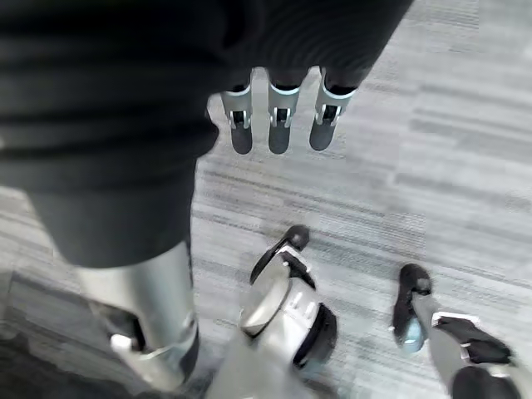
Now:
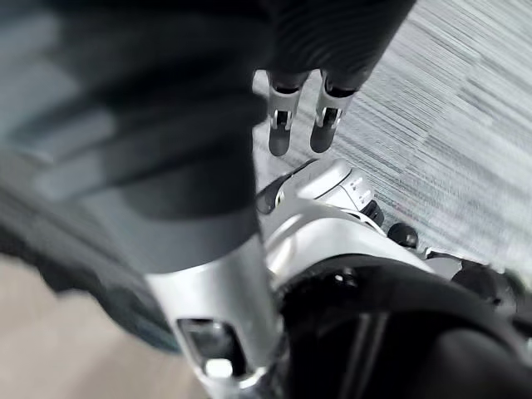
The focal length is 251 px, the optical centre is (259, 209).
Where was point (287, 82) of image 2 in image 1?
on the gripper
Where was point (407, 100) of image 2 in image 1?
[361, 136]
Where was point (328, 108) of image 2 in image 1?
on the gripper
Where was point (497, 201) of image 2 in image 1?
[492, 203]
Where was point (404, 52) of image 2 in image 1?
hidden
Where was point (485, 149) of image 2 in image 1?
[457, 156]
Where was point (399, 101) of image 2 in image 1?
[353, 139]
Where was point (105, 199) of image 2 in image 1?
moved
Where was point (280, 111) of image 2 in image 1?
on the gripper
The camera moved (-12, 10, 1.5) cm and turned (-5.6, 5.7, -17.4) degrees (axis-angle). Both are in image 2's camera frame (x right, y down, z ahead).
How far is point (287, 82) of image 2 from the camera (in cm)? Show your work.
In image 1: it moves with the camera, so can't triangulate
Estimated depth ≈ 12.4 cm
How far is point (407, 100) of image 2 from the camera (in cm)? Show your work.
In image 1: (361, 136)
Lens distortion: small
With the camera's turn undone = (361, 136) rotated by (5.6, -5.7, 17.4) degrees = (356, 143)
Disparity in x = 356 - 407 = -51 px
Pixels from centre = 356 - 259 = 97 px
Depth = (focal length * move right - pixels from centre * move ahead) / disparity = (251 * (-12) - 97 * 1.5) / (-51) = (-3012 - 145.5) / (-51) = -3157.5 / (-51) = 61.9 cm
